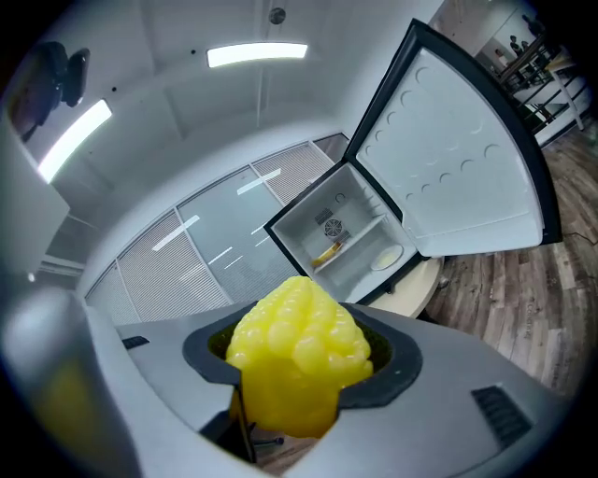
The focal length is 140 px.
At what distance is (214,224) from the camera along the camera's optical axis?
1406 mm

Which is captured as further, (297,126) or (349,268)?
(297,126)

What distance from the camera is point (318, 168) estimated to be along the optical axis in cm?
190.9

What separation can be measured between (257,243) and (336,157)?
1968mm

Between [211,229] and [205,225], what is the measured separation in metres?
0.095

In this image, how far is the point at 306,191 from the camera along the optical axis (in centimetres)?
47.8

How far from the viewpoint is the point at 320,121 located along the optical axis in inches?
88.41

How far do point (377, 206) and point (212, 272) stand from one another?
1.505 meters

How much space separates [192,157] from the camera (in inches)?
60.91

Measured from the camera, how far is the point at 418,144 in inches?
8.48

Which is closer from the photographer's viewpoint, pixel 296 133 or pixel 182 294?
pixel 182 294

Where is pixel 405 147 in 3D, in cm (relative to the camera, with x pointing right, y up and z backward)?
(23.7, 20.2, -24.6)

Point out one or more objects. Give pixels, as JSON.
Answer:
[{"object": "cob", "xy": [297, 351]}, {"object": "fridge", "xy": [351, 237]}]

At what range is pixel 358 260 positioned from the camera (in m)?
0.646

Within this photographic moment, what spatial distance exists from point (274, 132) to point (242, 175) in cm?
100.7

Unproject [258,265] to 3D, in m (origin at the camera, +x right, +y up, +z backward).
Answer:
(-0.435, -0.309, -1.396)

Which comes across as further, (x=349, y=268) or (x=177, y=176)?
(x=177, y=176)

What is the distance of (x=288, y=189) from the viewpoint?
67.34 inches
